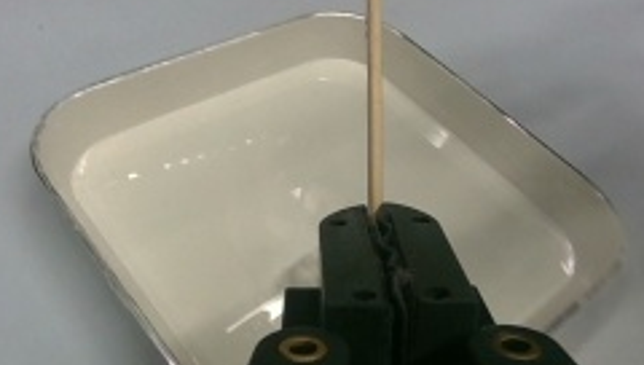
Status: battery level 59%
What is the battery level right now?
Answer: 59%
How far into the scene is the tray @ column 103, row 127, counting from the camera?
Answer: ~19.9cm
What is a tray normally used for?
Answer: Holding or carrying things
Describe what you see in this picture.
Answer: A dark gripper holds a thin wooden stick in front of a shallow, pale tray with rounded corners on a grey surface.
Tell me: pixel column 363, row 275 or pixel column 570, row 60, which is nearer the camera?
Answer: Pixel column 363, row 275
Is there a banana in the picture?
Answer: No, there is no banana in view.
